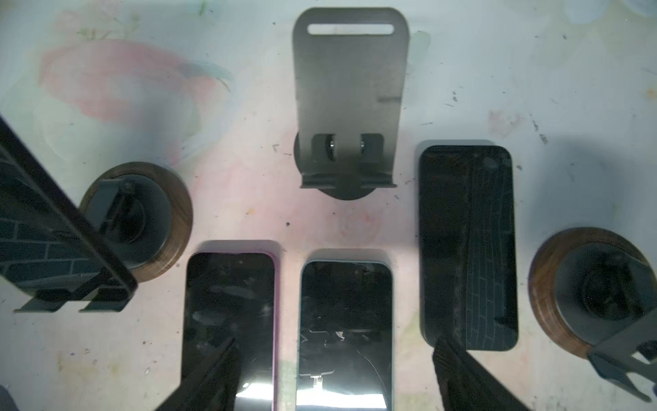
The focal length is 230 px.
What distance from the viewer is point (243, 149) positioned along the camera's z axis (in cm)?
20.1

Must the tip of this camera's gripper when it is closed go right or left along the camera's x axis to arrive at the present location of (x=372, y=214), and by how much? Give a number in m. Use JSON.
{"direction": "right", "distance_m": 0.034}

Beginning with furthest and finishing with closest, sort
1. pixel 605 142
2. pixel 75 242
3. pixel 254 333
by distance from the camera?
pixel 605 142, pixel 254 333, pixel 75 242

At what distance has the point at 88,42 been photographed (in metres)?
0.215

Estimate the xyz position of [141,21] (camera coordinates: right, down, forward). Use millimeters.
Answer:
(-180, -168, 216)

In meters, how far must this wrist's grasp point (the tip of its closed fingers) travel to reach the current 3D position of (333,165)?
0.094

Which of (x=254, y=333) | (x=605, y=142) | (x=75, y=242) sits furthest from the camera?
(x=605, y=142)

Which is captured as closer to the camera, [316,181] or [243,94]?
[316,181]

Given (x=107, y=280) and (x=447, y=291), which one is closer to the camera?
(x=107, y=280)

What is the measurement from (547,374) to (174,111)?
0.368 m

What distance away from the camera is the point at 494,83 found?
20.4 cm

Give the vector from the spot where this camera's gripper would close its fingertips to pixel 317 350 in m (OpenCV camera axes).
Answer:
(-0.011, 0.045, 0.080)

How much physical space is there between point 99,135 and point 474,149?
12.66 inches

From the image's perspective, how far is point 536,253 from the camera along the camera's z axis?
0.615 ft

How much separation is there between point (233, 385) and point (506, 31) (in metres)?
0.314

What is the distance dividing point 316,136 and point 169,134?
15.1 centimetres

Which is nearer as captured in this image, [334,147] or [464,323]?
[334,147]

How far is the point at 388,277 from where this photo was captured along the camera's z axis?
0.176 metres

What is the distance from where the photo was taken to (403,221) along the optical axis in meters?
0.192

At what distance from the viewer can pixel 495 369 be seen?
0.586 feet

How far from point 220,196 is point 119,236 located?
0.078 metres

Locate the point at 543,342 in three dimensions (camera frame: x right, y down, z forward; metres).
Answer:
(0.164, 0.093, 0.180)

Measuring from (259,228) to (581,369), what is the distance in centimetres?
27.3

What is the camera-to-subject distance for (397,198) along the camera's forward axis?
7.63 inches

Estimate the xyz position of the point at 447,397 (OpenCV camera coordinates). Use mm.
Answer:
(40, 61, 82)

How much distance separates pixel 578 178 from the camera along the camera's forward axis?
193mm

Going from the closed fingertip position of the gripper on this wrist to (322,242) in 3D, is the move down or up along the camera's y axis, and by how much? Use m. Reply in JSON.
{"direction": "up", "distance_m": 0.029}
